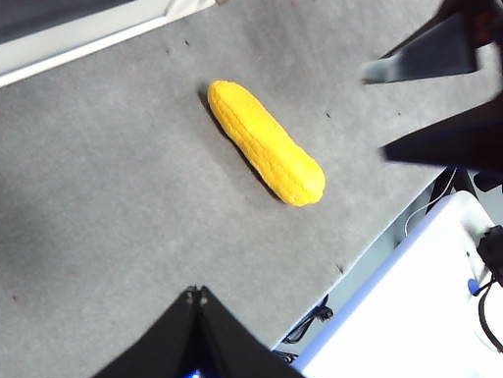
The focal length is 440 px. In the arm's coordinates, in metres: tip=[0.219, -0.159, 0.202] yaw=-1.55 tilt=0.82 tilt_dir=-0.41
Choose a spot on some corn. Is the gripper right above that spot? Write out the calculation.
Corn: at (265, 141)
Spot straight below the gripper: (76, 357)
Gap right in the image ≈ 0.136 m
Gap up in the image ≈ 0.173 m
Image right, in the arm's axes = (cos(yaw), sin(yaw)) = (cos(-1.55), sin(-1.55)) = (0.021, -1.000)
Image up, in the arm's axes = (-sin(yaw), cos(yaw)) = (1.000, 0.021)
Move = gap right × image right + gap up × image up = 0.136 × (0.021, -1.000) + 0.173 × (1.000, 0.021) = (0.176, -0.132) m
Target = tip + move = (0.219, -0.159) + (0.176, -0.132) = (0.395, -0.291) m
Distance to move = √(0.176² + (-0.132)²) = 0.220 m
Lined up (within 0.02 m)? 0.220 ≥ 0.02, so no
